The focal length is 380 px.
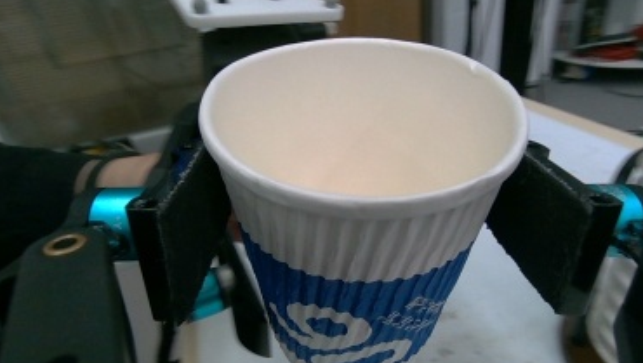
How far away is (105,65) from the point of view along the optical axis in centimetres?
231.5

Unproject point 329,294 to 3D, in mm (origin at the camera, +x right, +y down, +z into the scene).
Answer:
(2, 24, 79)

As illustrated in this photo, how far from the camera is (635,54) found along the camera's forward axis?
7.777 ft

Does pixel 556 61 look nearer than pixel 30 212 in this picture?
No

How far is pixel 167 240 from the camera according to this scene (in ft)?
0.235

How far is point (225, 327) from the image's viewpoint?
11.71 inches

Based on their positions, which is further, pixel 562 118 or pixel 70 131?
pixel 70 131

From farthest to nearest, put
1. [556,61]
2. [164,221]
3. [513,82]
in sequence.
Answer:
[556,61] → [513,82] → [164,221]

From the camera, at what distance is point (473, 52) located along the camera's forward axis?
1.311 metres

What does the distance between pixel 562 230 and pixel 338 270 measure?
1.88 inches

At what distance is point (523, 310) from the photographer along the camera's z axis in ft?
0.894

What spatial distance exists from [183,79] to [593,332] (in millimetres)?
2778

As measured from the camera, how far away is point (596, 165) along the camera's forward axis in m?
0.426

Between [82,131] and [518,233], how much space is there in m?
2.771

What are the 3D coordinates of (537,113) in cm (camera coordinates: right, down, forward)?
(33.3, -10.5, 57.5)

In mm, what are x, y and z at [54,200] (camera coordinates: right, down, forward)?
(-205, 15, 291)

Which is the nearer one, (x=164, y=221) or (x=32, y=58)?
(x=164, y=221)

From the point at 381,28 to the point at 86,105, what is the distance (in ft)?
6.021

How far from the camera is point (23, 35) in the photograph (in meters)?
2.053

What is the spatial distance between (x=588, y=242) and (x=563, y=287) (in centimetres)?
1.2

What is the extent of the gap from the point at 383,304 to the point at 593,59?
309.6 centimetres

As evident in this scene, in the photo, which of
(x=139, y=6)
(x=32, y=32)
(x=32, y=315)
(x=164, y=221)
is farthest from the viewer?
(x=139, y=6)

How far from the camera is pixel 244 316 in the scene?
124 millimetres
